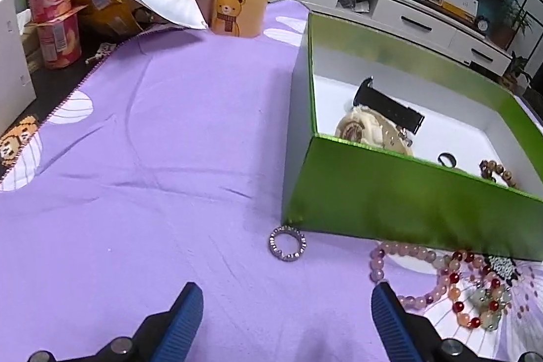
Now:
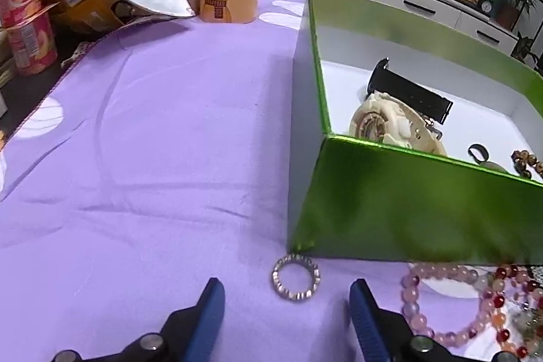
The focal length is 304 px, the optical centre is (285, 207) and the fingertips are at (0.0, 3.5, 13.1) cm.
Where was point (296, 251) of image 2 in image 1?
[288, 223]
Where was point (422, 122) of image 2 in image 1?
[396, 131]
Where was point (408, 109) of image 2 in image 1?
[384, 120]
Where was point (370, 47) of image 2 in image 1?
[358, 66]
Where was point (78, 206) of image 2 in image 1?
[112, 182]
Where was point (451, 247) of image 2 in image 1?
[414, 231]
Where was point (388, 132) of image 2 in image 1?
[364, 138]
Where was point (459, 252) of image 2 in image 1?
[421, 236]
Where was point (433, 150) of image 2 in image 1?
[404, 154]
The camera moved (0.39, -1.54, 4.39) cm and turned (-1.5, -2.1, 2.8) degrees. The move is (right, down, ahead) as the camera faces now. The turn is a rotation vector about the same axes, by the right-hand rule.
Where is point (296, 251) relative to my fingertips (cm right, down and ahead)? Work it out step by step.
Match in image 1: (288, 223)
Lens distortion: small
Without the rotation = (288, 223) rotated by (1.5, 2.1, -2.8) degrees = (300, 215)
Disparity in y = 215 - 251 = -36 px
Pixels from centre = 215 - 207 = 8 px
Depth = (focal length * move down - pixels from centre * move ahead) / disparity = (304 * (-1.54) - 8 * 4.39) / (-36) = (-468.16 - 35.12) / (-36) = -503.28 / (-36) = 14.0 cm
Right of the camera = (x - centre x) * depth / focal length = (296 - 285) * 14.0 / 304 = 0.5 cm
Down from the camera = (y - centre y) * depth / focal length = (251 - 207) * 14.0 / 304 = 2.0 cm
Offset = (right, down, depth) - fingertips = (0.5, 2.0, 14.0) - (0.0, 3.5, 13.1) = (0.5, -1.5, 0.9) cm
Between the fingers? maybe
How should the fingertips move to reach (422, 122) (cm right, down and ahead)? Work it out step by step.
Match in image 1: (396, 131)
Lens distortion: too large to triangulate
Depth by eye ≈ 19.0 cm
Right of the camera ≈ 9.5 cm
Down from the camera ≈ -5.9 cm
Offset = (right, down, depth) - fingertips = (9.5, -5.9, 19.0) - (0.0, 3.5, 13.1) = (9.5, -9.4, 5.9) cm
Between the fingers? no
